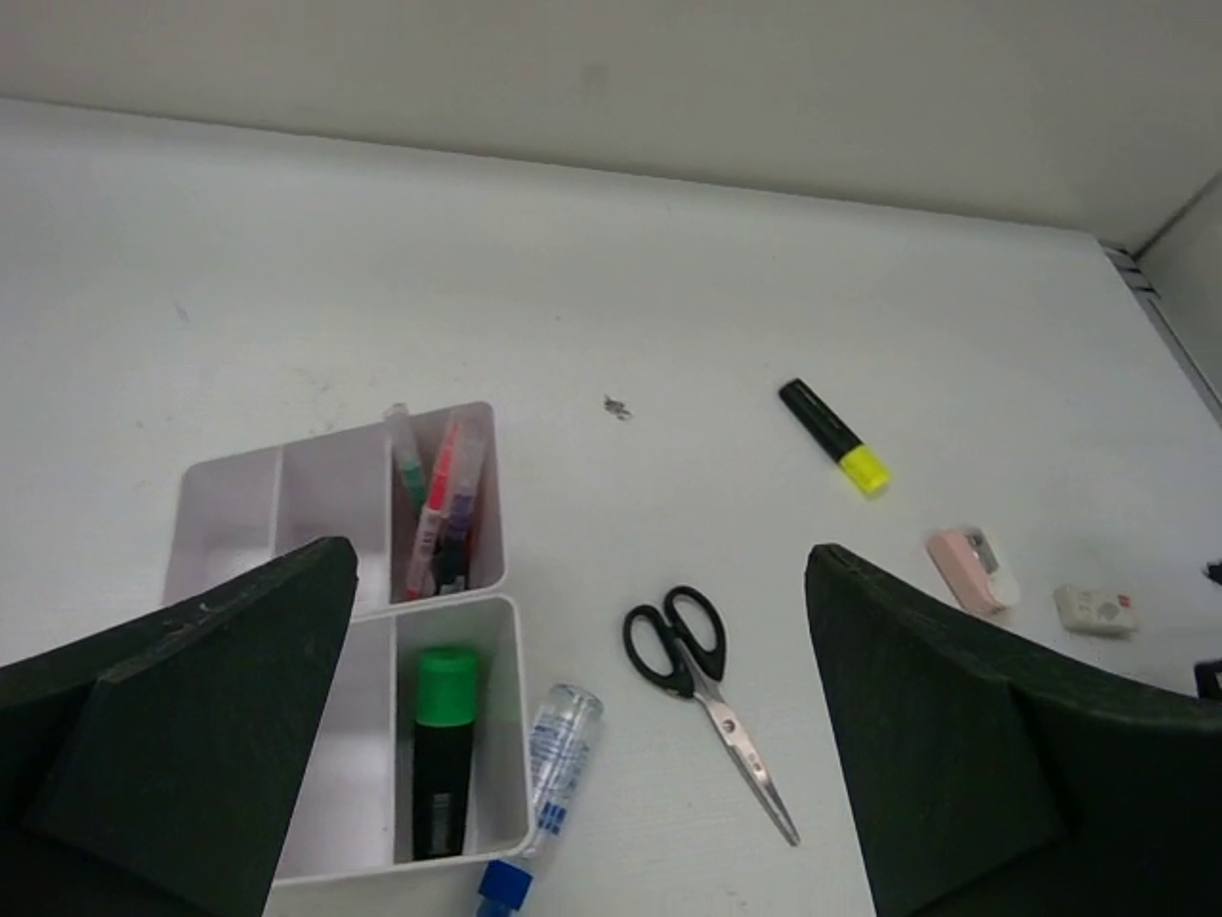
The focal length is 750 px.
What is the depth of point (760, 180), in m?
0.717
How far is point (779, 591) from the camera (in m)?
0.489
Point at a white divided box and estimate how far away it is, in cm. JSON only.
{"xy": [252, 520], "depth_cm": 40.4}
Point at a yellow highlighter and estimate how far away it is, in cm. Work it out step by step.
Pixel: (850, 453)
Opposite edges: (786, 383), (883, 489)
Size in the image = sqrt((883 - 786)**2 + (489 - 383)**2) = 144 px
Actual size ~ 10.6 cm
Depth = focal length * actual size / size in the image = 750 * 10.6 / 144 = 55.2 cm
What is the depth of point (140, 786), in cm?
8.2
